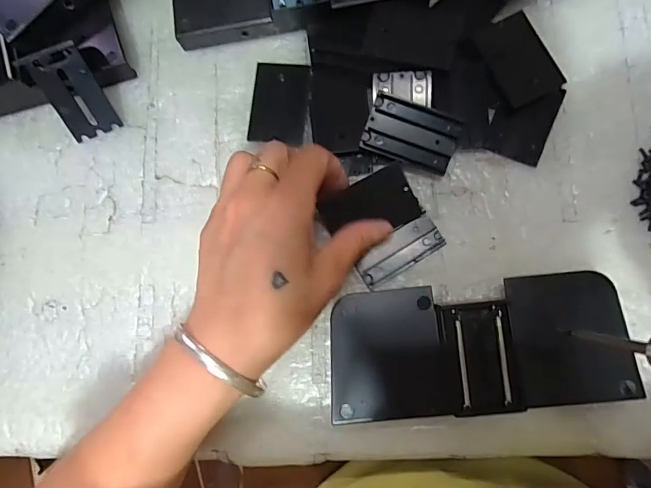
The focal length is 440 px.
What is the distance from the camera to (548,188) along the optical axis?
272mm

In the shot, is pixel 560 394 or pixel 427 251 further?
pixel 427 251

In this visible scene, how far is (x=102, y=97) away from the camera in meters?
0.28

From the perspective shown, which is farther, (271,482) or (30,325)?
(271,482)

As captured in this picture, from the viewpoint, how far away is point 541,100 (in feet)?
0.89

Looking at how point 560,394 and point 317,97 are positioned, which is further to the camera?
point 317,97

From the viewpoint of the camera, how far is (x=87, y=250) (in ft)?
0.94

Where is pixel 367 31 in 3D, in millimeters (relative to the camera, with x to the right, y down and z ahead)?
(27, -137, 280)

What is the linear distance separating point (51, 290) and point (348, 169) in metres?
0.21

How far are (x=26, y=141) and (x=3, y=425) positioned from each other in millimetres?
187

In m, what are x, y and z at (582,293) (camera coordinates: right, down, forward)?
(0.143, 0.028, 0.243)

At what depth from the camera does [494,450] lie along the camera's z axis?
25.6 centimetres

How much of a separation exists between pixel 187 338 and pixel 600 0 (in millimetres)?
327

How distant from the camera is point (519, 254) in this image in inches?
10.54

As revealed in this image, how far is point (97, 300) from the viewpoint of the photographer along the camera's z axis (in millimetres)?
283

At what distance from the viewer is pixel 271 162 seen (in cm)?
23.9

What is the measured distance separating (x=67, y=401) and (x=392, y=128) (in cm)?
26.3

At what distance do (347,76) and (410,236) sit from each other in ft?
0.36

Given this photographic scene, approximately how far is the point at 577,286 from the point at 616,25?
0.17 metres

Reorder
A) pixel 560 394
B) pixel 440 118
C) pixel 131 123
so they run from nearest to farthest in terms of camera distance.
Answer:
pixel 560 394
pixel 440 118
pixel 131 123

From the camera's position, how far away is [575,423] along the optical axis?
0.831ft

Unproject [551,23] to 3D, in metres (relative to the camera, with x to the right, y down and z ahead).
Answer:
(0.148, -0.144, 0.285)

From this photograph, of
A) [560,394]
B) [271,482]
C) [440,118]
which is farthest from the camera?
[271,482]
